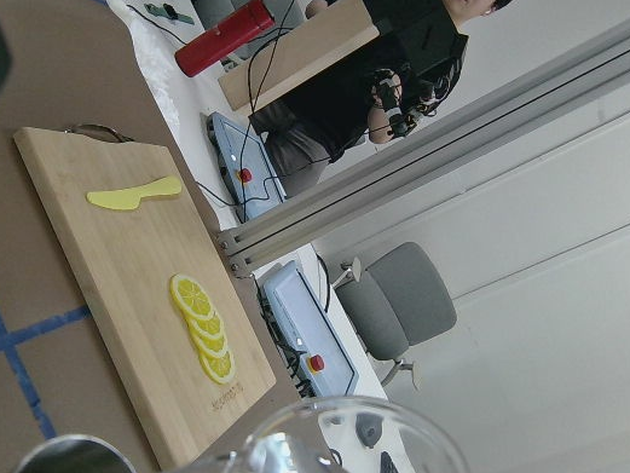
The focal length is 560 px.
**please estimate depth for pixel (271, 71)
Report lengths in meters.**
Somewhere near 1.354 m.

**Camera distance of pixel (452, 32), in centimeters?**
The camera is 123.3 cm from pixel (452, 32).

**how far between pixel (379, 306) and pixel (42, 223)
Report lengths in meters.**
About 2.009 m, straight-line.

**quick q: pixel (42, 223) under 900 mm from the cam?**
yep

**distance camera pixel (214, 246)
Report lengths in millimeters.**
Around 718 mm.

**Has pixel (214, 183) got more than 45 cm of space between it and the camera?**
yep

